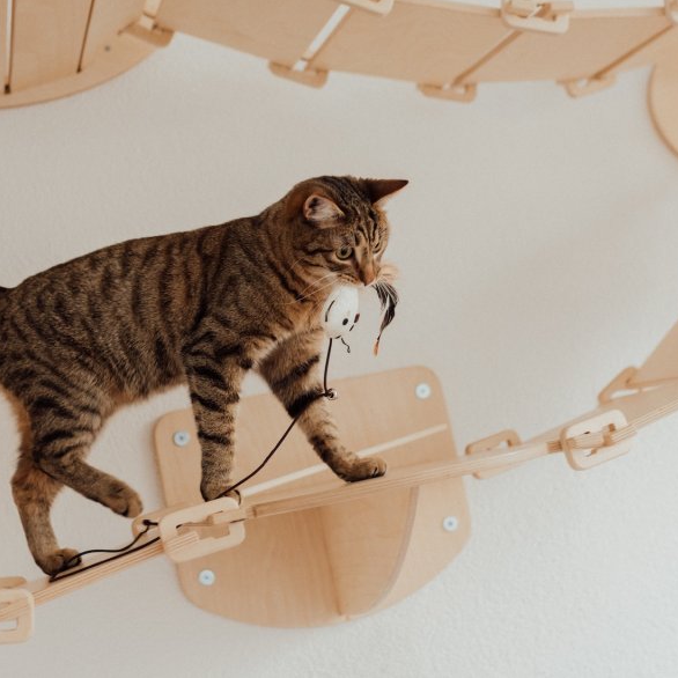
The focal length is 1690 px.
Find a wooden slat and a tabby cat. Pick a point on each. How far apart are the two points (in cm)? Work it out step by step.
Wooden slat: pixel (413, 39), depth ≈ 179.9 cm
Tabby cat: pixel (156, 331), depth ≈ 164.9 cm
Difference in the image plane ≈ 40.5 cm
Depth difference = 179.9 − 164.9 = 15.0 cm
Straight-line distance = √(difference in the image plane² + depth difference²) = √(40.5² + 15.0²) = 43.2 cm
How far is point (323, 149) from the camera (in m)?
1.981
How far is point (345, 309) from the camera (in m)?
1.554
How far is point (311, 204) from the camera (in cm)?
155.1
